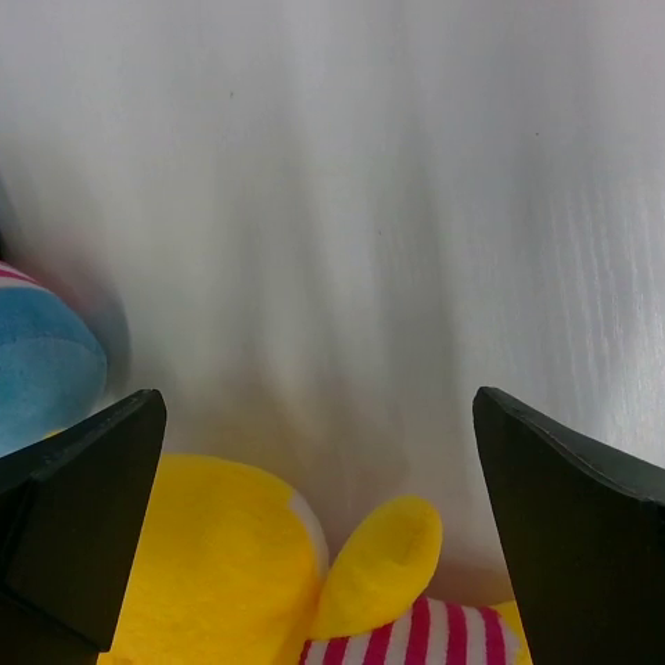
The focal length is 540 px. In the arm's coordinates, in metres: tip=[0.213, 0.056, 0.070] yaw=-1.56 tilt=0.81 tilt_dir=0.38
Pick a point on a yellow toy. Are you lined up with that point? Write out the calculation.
Yellow toy: pixel (233, 585)
Where the gripper would land if it went straight down: (373, 366)
Gap right in the image ≈ -0.024 m
Gap up in the image ≈ -0.056 m
Image right, in the arm's axes = (cos(yaw), sin(yaw)) = (cos(-1.56), sin(-1.56)) = (0.011, -1.000)
Image up, in the arm's axes = (-sin(yaw), cos(yaw)) = (1.000, 0.011)
Move = gap right × image right + gap up × image up = -0.024 × (0.011, -1.000) + (-0.056) × (1.000, 0.011) = (-0.056, 0.023) m
Target = tip + move = (0.213, 0.056) + (-0.056, 0.023) = (0.157, 0.079) m
Distance to move = √((-0.056)² + 0.023²) = 0.061 m
Lined up (within 0.02 m)? 0.061 ≥ 0.02, so no
